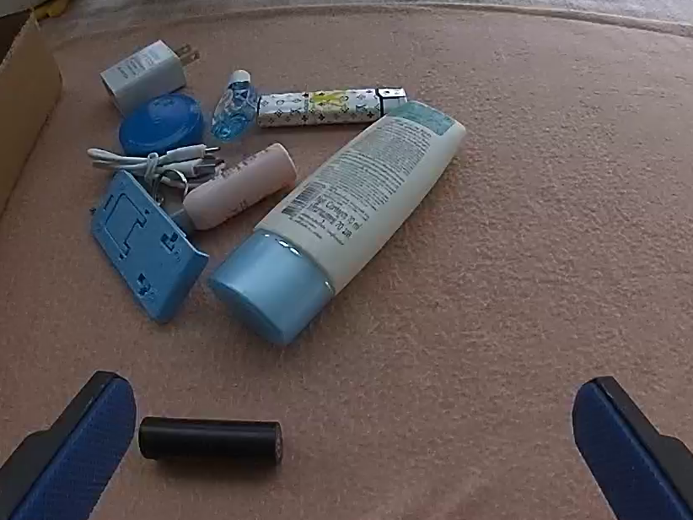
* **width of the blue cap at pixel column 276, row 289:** 1.6 in
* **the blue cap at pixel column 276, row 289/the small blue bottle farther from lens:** The small blue bottle
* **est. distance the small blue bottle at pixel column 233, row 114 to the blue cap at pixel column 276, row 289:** 4.5 in
